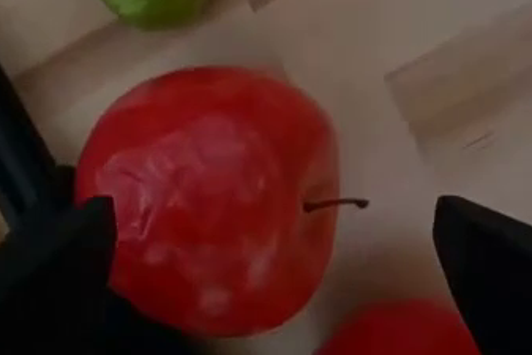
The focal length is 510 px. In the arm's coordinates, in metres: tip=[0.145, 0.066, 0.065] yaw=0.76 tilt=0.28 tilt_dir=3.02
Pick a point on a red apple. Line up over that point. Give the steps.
Red apple: at (207, 215)
Going straight down, the gripper lands at: (290, 197)
Offset right in the image: about -0.020 m
Offset up in the image: about -0.003 m
Image right, in the arm's axes = (cos(yaw), sin(yaw)) = (cos(0.76), sin(0.76)) = (0.725, 0.689)
Image up, in the arm's axes = (-sin(yaw), cos(yaw)) = (-0.689, 0.725)
Move = offset right * image right + offset up * image up = -0.020 * (0.725, 0.689) + (-0.003) * (-0.689, 0.725) = (-0.012, -0.016) m
Goal = tip + move = (0.145, 0.066) + (-0.012, -0.016) = (0.133, 0.050) m
Distance to move = sqrt((-0.012)^2 + (-0.016)^2) = 0.02000 m
Lined up before moving (within 0.02 m)? 0.02000 >= 0.02, so no
